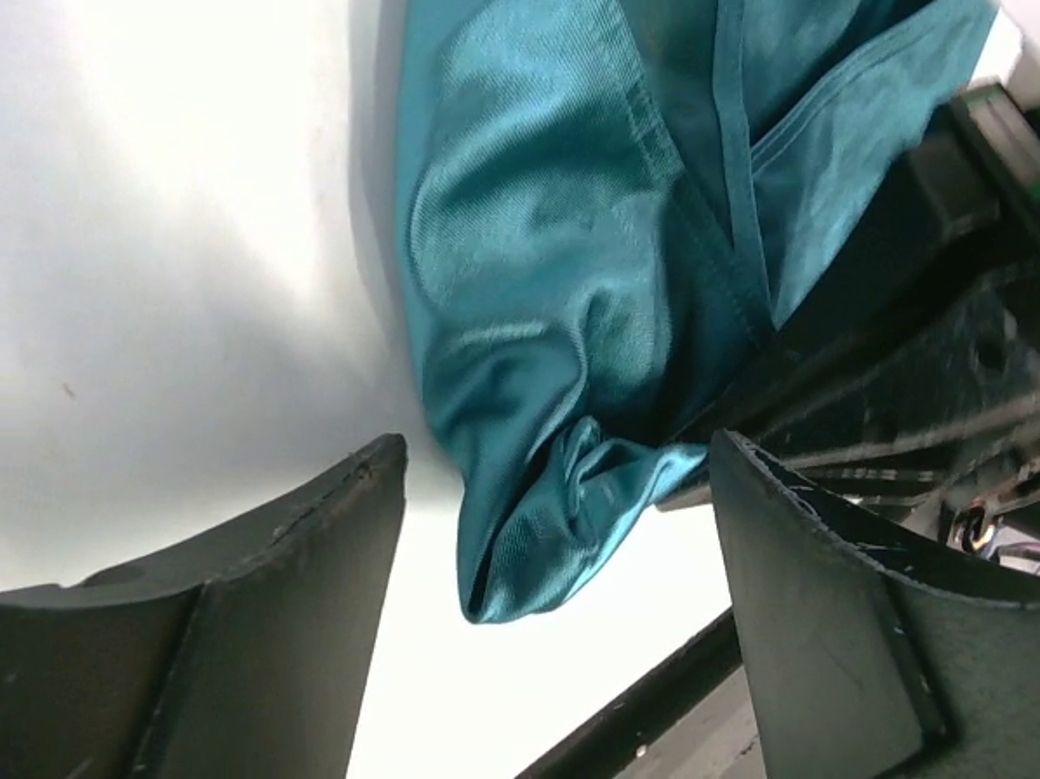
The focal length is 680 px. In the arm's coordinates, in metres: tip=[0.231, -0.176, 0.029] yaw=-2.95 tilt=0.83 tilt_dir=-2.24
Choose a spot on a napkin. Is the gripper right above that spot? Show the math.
Napkin: pixel (557, 292)
Spot straight below the gripper: (531, 425)
Offset right in the picture: about 0.013 m
Offset up in the picture: about 0.027 m
Picture right, in the arm's axes = (cos(yaw), sin(yaw)) = (cos(-2.95), sin(-2.95)) = (-0.982, -0.190)
Picture up, in the arm's axes = (-sin(yaw), cos(yaw)) = (0.190, -0.982)
Move = offset right * picture right + offset up * picture up = 0.013 * (-0.982, -0.190) + 0.027 * (0.190, -0.982) = (-0.008, -0.029) m
Goal = tip + move = (0.231, -0.176) + (-0.008, -0.029) = (0.223, -0.205) m
Distance to move = sqrt((-0.008)^2 + (-0.029)^2) = 0.030 m
Lined up (within 0.02 m)? 0.030 >= 0.02, so no
